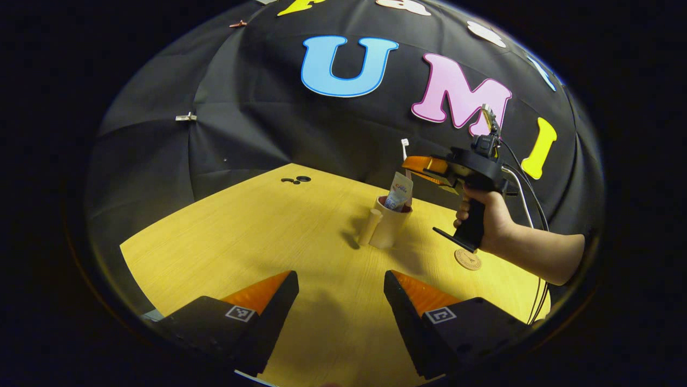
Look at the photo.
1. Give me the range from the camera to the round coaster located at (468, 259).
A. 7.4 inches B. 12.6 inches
B. 12.6 inches
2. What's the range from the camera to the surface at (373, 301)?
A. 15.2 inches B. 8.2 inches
B. 8.2 inches
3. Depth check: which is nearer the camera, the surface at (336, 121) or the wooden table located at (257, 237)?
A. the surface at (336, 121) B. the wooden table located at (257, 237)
B. the wooden table located at (257, 237)
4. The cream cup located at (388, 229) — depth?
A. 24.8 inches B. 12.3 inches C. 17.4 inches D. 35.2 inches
B. 12.3 inches
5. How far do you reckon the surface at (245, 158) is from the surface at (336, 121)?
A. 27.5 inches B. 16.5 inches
B. 16.5 inches
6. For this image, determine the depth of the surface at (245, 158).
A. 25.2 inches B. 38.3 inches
A. 25.2 inches
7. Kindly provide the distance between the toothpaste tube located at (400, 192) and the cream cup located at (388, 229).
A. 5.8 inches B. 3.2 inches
B. 3.2 inches
